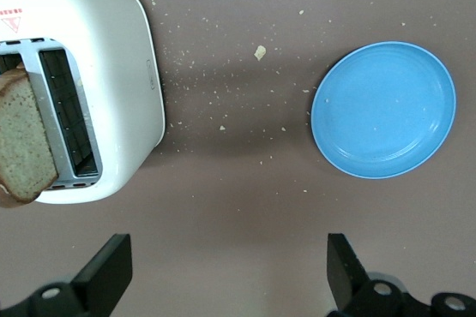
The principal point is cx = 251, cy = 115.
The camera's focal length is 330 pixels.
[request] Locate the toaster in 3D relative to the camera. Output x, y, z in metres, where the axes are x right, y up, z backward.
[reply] -0.151, 0.069, -0.290
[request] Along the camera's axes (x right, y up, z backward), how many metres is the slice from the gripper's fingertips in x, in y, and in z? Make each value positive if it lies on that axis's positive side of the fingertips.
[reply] -0.188, 0.017, -0.111
